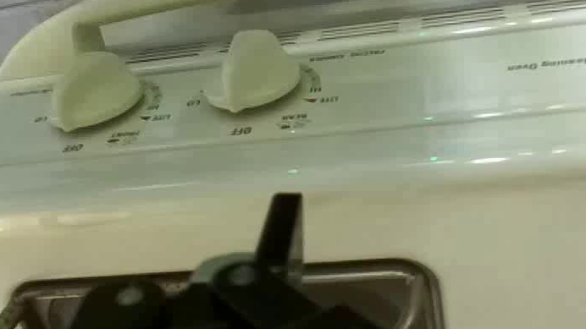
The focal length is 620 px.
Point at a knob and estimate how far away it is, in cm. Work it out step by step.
Location: (260, 72)
Edges: (239, 113), (277, 37)
Span in pixels = √((277 − 239)² + (113 − 37)²) = 85 px
True span ≈ 4.6 cm
Distance from the camera = focal length × true span / span in pixels = 620 × 4.6 / 85 = 33.6 cm
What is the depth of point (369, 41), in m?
0.36
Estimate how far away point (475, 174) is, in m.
0.26
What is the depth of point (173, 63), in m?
0.39
